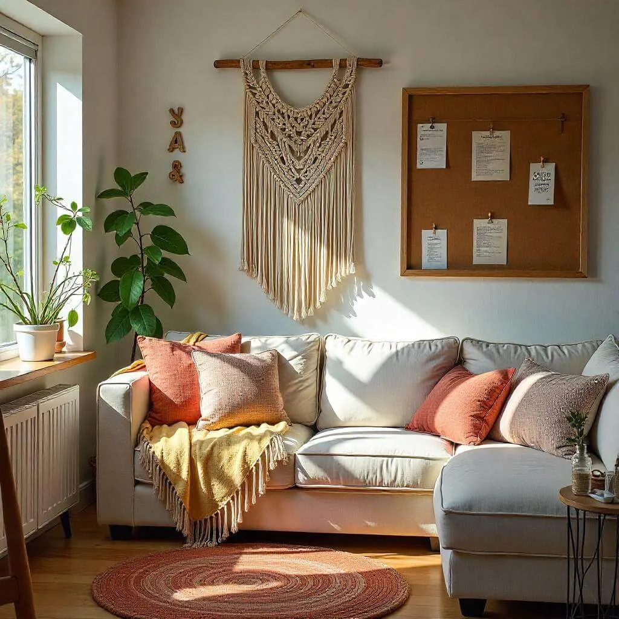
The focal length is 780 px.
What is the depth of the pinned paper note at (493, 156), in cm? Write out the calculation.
Edges: (490, 130), (490, 181)
Physical span ≈ 26.2 cm
Span in the image = 181 - 130 = 51 px
Distance from the camera = focal length * physical span / span in the image = 780 * 26.2 / 51 = 400.7 cm
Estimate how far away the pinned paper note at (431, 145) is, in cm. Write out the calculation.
Edges: (432, 122), (431, 169)
Physical span ≈ 24.1 cm
Span in the image = sqrt((432 - 431)^2 + (169 - 122)^2) = 47 px
Distance from the camera = focal length * physical span / span in the image = 780 * 24.1 / 47 = 400.0 cm
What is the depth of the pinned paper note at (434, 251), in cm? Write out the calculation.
Edges: (434, 228), (434, 269)
Physical span ≈ 21.5 cm
Span in the image = 269 - 228 = 41 px
Distance from the camera = focal length * physical span / span in the image = 780 * 21.5 / 41 = 409.0 cm
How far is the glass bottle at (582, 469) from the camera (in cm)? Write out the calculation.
Edges: (582, 443), (580, 495)
Physical span ≈ 16.5 cm
Span in the image = sqrt((582 - 580)^2 + (495 - 443)^2) = 52 px
Distance from the camera = focal length * physical span / span in the image = 780 * 16.5 / 52 = 247.5 cm
